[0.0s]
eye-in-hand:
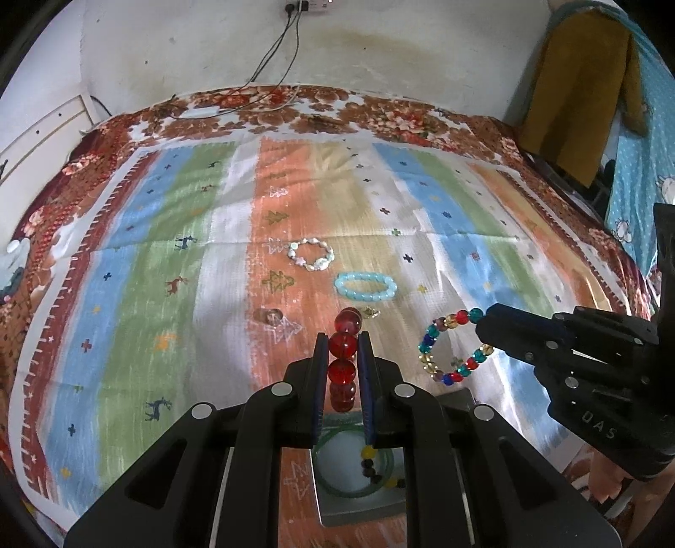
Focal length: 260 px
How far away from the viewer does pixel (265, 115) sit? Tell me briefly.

The depth of pixel (265, 115) is 69.7 cm.

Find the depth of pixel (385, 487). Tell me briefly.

In camera coordinates, pixel (385, 487) has a depth of 17.9 cm.

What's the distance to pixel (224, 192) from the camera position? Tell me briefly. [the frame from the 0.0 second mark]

The z-distance from the camera to pixel (224, 192) is 42.8 cm.

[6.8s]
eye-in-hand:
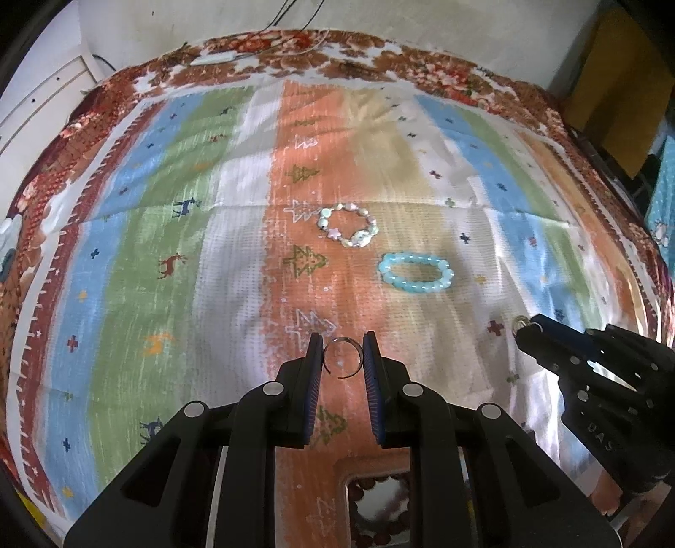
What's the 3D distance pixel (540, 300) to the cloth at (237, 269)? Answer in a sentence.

The 3D distance between pixel (540, 300) and the cloth at (237, 269) comes to 36.4 cm.

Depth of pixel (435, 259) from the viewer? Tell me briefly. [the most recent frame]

Looking through the camera, pixel (435, 259) is about 26.9 cm away.

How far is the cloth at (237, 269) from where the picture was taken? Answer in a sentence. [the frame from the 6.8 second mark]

The camera sees the cloth at (237, 269) at a depth of 23.2 cm.

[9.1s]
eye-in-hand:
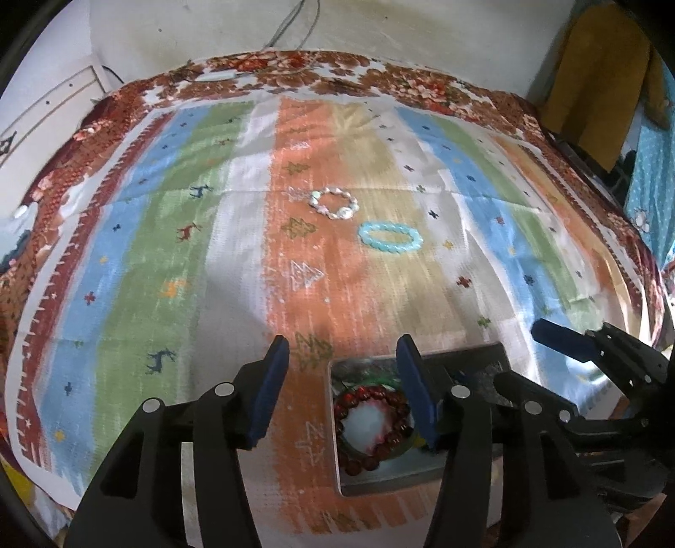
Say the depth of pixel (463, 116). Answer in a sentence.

In this image, the depth of pixel (463, 116) is roughly 69.5 cm.

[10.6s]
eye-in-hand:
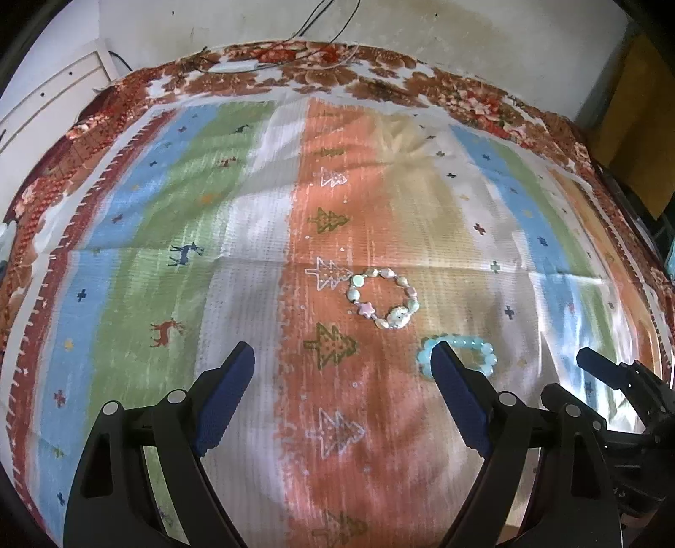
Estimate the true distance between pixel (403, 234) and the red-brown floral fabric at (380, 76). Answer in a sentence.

Going straight from pixel (403, 234) to the red-brown floral fabric at (380, 76) covers 59.0 cm.

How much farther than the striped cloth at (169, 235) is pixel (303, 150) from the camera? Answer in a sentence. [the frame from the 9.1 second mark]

Pixel (303, 150) is farther from the camera than the striped cloth at (169, 235) by 13.7 cm.

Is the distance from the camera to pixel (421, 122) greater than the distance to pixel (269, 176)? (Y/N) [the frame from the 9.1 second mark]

Y

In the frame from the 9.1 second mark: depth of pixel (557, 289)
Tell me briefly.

In camera coordinates, pixel (557, 289) has a depth of 31.9 cm.

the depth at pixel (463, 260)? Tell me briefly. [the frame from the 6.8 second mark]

Pixel (463, 260) appears at a camera distance of 27.6 cm.

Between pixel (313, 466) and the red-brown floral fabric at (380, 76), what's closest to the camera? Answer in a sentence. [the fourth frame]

For pixel (313, 466) versus the red-brown floral fabric at (380, 76), closer to the camera is pixel (313, 466).

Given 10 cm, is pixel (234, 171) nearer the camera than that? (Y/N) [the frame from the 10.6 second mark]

N

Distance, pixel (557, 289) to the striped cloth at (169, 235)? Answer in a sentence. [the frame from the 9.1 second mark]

The distance of pixel (557, 289) from the striped cloth at (169, 235) is about 57.6 cm.

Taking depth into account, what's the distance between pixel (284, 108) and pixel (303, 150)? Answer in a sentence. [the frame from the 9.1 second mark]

The vector from pixel (284, 108) to pixel (303, 150) has a length of 20.9 cm.

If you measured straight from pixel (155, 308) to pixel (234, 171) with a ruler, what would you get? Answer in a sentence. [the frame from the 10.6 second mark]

The segment joining pixel (155, 308) and pixel (234, 171) has a length of 19.9 cm.

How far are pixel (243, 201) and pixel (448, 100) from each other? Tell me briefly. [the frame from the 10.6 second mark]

The Euclidean distance from pixel (243, 201) to pixel (448, 100) measures 66.8 cm.

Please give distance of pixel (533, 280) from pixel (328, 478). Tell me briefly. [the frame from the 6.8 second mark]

Straight-line distance, pixel (533, 280) to pixel (328, 478): 33.3 cm.

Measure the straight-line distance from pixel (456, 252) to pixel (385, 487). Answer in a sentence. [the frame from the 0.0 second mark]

The segment joining pixel (456, 252) and pixel (385, 487) has a length of 37.0 cm.

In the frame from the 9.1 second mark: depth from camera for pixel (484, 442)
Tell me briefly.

The z-distance from the camera to pixel (484, 442) is 5.2 cm.

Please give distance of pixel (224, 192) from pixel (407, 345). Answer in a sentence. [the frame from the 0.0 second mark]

In the real scene, pixel (224, 192) and pixel (407, 345) are separated by 40.4 cm, point to point.

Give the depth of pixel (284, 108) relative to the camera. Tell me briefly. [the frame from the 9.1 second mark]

From the lens, pixel (284, 108) is about 49.8 cm away.

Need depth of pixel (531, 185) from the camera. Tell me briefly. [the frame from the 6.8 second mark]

The camera depth at pixel (531, 185) is 40.4 cm.

